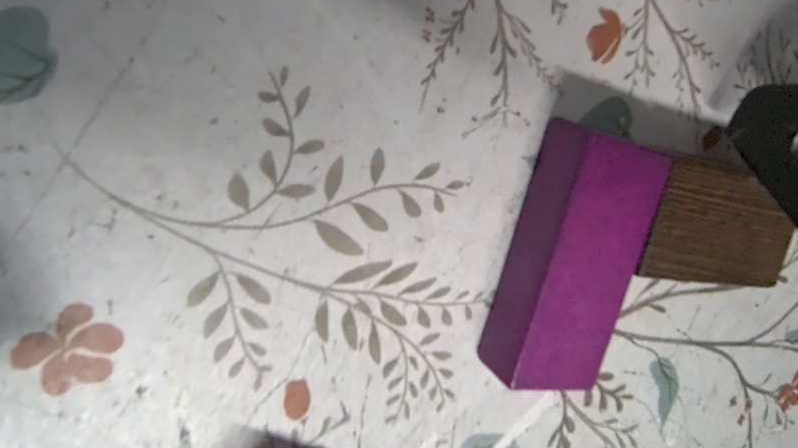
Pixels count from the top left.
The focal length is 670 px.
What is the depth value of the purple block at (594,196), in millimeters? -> Looks like 150 millimeters.
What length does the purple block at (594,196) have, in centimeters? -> 5.8 centimeters, roughly.
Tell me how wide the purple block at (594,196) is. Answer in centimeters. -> Around 3.0 centimeters, I'd say.
